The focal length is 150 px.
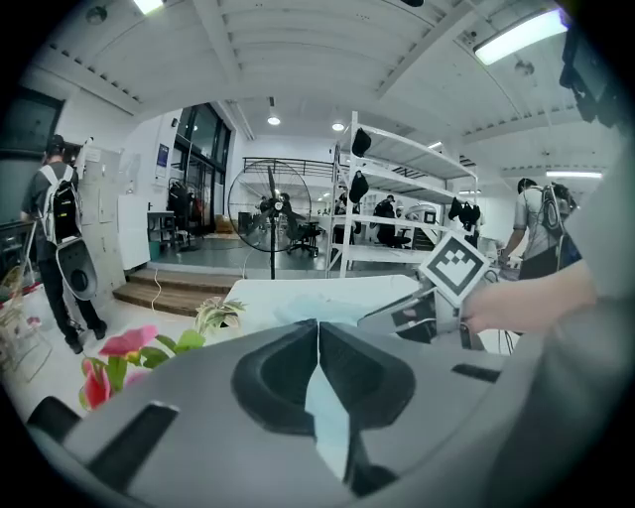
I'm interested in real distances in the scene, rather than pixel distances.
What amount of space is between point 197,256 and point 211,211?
3453 mm

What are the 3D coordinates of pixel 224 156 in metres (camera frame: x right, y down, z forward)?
(-3.813, -3.917, 5.041)

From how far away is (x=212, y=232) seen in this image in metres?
4.826

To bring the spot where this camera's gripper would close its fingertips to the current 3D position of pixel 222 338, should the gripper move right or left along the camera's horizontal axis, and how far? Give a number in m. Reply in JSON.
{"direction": "left", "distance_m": 0.164}

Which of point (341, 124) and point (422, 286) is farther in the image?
point (341, 124)

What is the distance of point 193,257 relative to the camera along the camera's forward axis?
208.2cm

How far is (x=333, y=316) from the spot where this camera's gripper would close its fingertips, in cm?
25.2

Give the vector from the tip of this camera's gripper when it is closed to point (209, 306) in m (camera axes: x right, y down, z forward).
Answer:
(-0.184, 0.038, 0.099)

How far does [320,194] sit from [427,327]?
23.847 ft

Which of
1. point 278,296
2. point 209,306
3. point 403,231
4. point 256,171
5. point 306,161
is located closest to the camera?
point 209,306

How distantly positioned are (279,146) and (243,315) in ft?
26.255

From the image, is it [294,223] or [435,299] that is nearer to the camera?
[435,299]

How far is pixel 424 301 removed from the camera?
0.516ft

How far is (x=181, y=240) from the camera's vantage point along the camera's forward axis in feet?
9.066

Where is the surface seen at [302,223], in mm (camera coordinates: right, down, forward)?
(-144, -262, 1439)

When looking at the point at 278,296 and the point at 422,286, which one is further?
the point at 278,296

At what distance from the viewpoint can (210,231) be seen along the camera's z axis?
4.734m

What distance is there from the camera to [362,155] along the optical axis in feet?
3.834

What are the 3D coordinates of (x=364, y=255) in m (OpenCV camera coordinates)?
(0.471, 0.047, 1.444)

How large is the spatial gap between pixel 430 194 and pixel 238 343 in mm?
2263

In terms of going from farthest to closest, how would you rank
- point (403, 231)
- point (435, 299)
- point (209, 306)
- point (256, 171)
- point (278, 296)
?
point (403, 231) → point (256, 171) → point (278, 296) → point (209, 306) → point (435, 299)

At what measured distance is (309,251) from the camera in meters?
2.879

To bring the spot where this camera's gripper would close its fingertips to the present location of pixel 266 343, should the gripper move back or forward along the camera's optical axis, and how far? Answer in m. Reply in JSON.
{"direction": "back", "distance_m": 0.040}

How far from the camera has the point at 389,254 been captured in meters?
1.566

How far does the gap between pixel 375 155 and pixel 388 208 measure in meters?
1.435

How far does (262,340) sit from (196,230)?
5.156 m

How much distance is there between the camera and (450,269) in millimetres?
137
